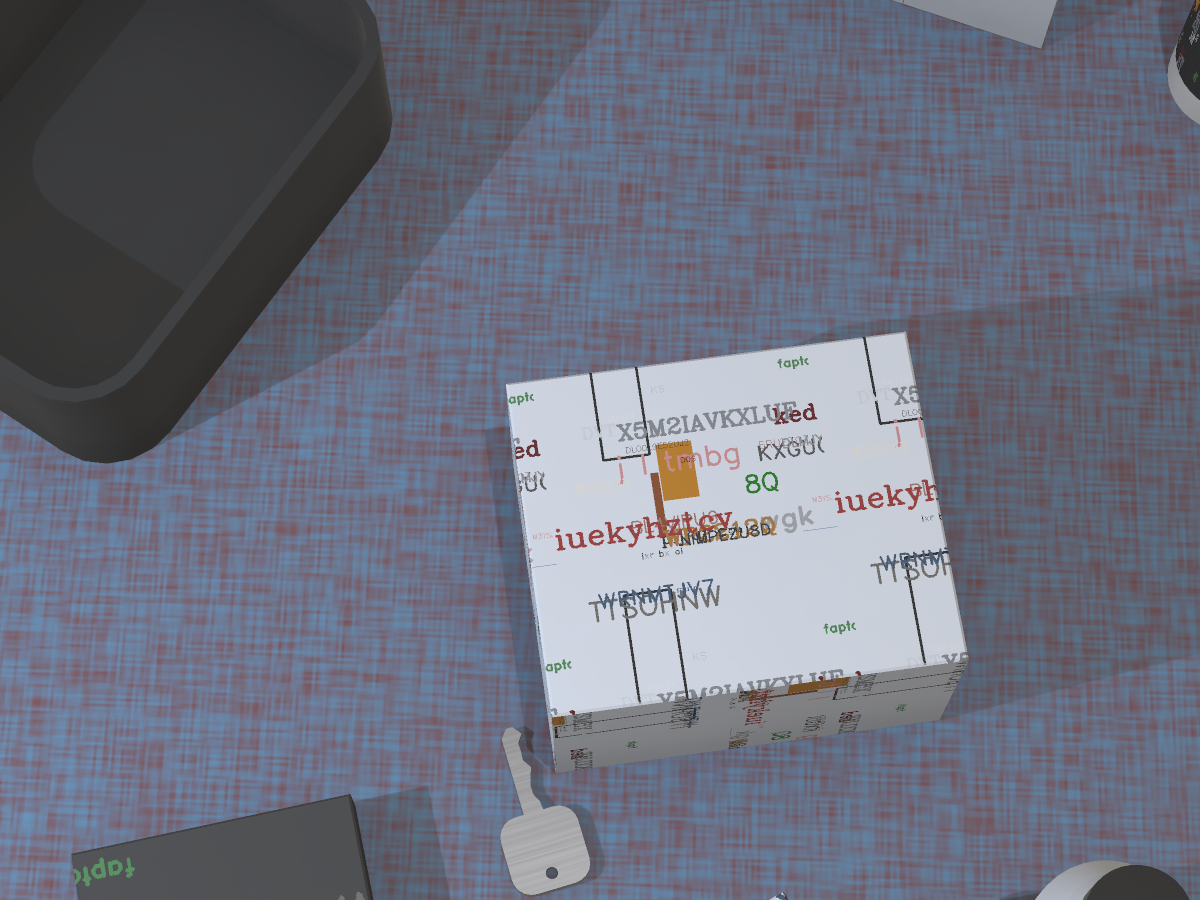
Operator: Find the distance between the box at column 734, row 551 and the camera. (Unit: inches)
Robot: 32.9
Operator: What's the range from the camera to the point at column 351, row 153 in inches?
Robot: 36.9
Operator: What's the depth of the key at column 540, row 835 in this frame in inches?
Robot: 34.7
